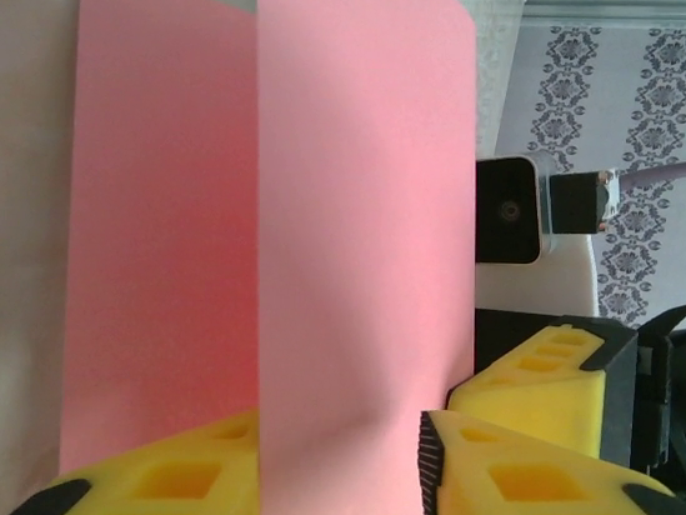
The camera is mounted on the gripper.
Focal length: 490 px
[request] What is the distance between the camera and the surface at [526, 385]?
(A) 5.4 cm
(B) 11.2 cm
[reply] (B)
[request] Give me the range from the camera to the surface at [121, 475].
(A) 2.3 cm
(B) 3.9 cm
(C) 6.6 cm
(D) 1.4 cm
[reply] (C)
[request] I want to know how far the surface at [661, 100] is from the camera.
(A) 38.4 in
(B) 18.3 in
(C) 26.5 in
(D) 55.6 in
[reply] (C)
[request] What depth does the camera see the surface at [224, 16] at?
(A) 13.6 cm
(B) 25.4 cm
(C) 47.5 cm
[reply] (A)
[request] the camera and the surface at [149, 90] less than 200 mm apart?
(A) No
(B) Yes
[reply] (B)
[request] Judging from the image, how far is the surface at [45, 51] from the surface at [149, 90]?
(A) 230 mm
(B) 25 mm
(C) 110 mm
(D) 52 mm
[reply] (B)
